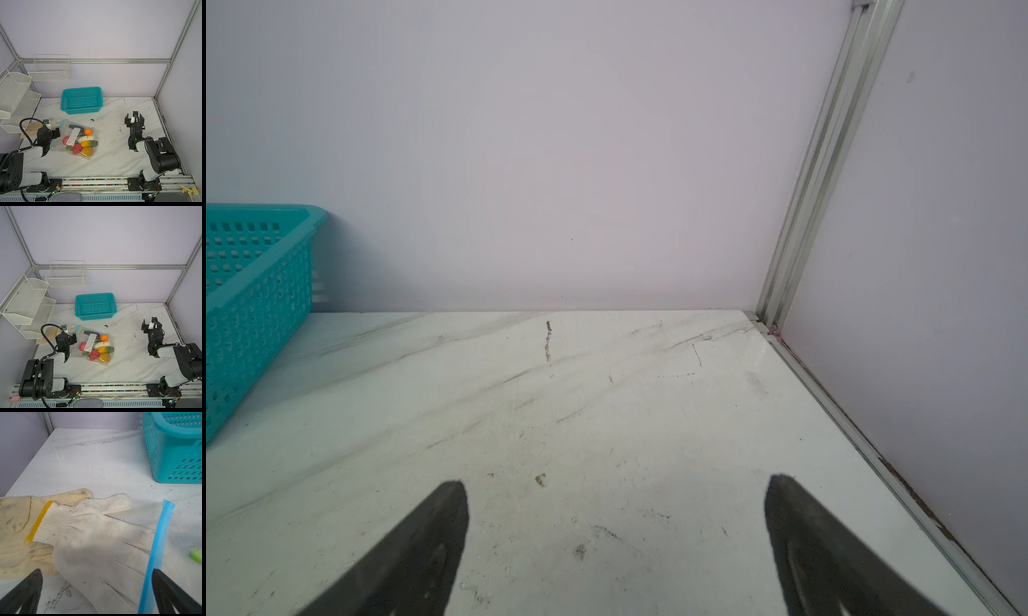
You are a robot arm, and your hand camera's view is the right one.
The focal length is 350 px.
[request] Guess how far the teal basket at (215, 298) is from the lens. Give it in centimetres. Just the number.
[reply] 22.7
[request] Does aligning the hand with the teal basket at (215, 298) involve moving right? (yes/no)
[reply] No
